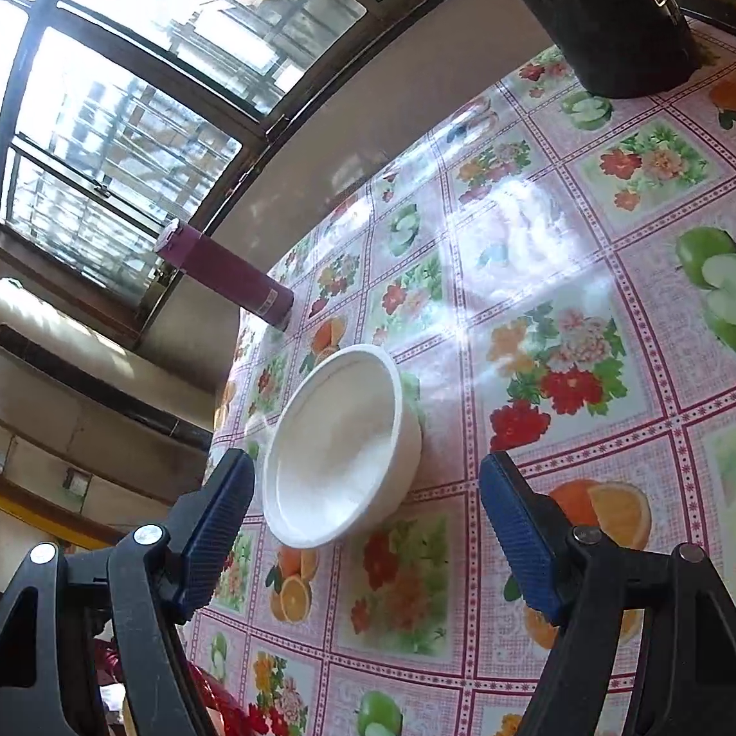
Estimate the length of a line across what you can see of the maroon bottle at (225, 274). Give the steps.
Physical size: about 6.2 cm
Endpoints: (215, 291), (238, 256)
Size in the image = sqrt((238 - 215)^2 + (291 - 256)^2) = 42 px
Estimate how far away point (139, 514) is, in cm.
178.4
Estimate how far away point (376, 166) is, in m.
1.190
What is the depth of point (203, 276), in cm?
54.4
